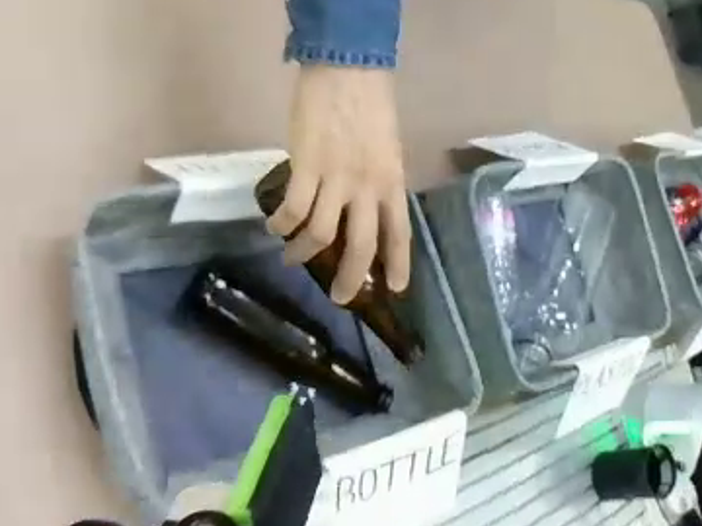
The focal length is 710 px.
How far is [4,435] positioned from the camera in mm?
463

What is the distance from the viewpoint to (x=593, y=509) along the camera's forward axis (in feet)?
3.116

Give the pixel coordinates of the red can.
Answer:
(685,207)

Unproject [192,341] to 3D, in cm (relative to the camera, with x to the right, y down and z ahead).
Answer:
(-12.6, 6.2, 54.8)

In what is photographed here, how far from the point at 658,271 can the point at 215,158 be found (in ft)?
1.755

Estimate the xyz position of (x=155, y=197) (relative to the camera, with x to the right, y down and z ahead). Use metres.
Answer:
(-0.140, -0.045, 0.492)

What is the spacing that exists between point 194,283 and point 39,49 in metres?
0.243

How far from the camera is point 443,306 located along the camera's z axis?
0.588 meters

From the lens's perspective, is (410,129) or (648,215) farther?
(648,215)

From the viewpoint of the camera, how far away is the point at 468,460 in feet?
2.792

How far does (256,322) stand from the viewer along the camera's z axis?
54.9 cm

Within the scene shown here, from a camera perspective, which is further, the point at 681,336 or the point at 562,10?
the point at 562,10

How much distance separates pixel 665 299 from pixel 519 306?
21.4 centimetres

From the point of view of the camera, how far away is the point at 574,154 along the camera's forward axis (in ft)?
2.430

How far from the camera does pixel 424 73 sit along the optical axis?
78.9cm

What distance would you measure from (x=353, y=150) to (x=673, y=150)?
60.4 cm

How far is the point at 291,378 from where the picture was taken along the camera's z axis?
570mm

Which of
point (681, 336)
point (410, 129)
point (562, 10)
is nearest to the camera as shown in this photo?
point (410, 129)
